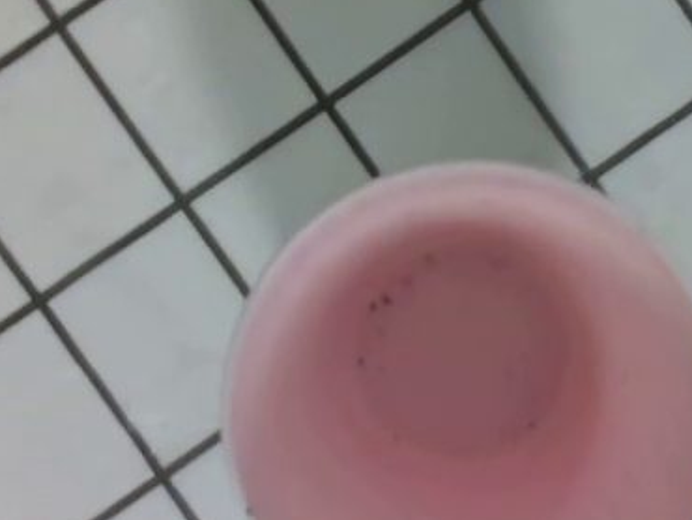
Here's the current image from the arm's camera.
What's the distance from my viewpoint to the surface at <567, 81>? Tell me briefly. Relative to the camera, the surface at <567, 81> sits at a depth of 29.4 centimetres.
Find the depth of the surface at <28, 116>. Tell me briefly. The distance from the camera to the surface at <28, 116> is 30.9 centimetres.
Find the distance between the surface at <498, 307> and the camera. Tell me briefly. The surface at <498, 307> is at a depth of 28.4 centimetres.
